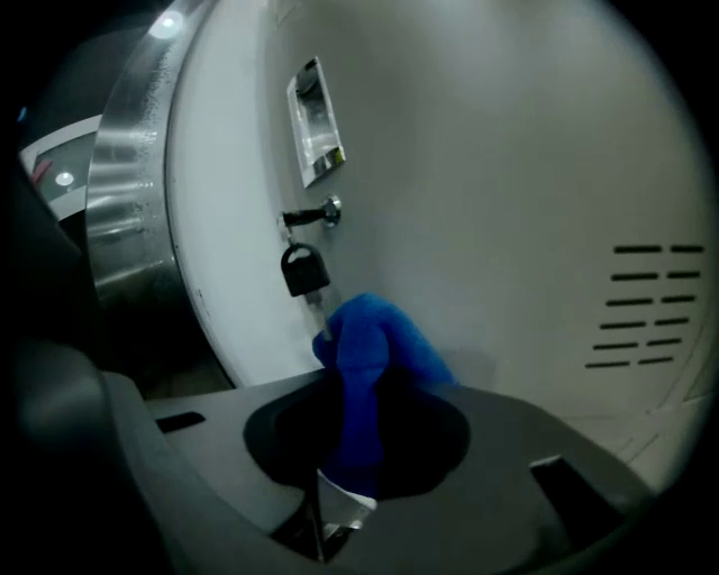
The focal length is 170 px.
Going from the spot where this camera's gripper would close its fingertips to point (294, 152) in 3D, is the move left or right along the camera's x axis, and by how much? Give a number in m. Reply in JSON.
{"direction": "left", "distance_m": 0.046}

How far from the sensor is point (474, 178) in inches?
2.10

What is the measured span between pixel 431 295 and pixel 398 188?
0.186 feet

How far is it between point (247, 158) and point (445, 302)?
229 millimetres

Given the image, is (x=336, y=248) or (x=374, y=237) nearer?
(x=374, y=237)

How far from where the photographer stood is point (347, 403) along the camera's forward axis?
8.6cm

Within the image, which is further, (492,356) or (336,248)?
(336,248)

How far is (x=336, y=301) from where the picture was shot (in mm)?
136

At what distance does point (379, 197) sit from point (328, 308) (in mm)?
100

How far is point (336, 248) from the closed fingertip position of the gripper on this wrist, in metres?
0.080

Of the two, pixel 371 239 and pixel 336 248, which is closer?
pixel 371 239

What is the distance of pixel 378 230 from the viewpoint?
0.299ft

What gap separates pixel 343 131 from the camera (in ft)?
0.261

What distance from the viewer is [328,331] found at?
9.7cm

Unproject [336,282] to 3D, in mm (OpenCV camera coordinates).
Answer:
(-18, -2, 129)

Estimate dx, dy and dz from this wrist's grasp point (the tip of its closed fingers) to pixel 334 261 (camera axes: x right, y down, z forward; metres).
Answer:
(-0.012, -0.070, 0.016)

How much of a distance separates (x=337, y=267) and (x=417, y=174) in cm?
8.0

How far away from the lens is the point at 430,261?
0.079 m

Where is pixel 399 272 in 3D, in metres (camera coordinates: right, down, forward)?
(0.022, -0.007, 0.092)

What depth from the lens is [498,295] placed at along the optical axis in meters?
0.063

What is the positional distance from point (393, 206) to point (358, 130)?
4.8 centimetres

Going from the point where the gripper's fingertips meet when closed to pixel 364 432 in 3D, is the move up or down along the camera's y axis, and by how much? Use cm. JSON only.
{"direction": "down", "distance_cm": 3.7}

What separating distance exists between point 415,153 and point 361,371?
4.35 inches

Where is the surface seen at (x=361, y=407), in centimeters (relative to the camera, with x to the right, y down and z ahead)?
(0.1, 7.1, 8.6)

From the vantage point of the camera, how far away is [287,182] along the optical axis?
13.2 centimetres
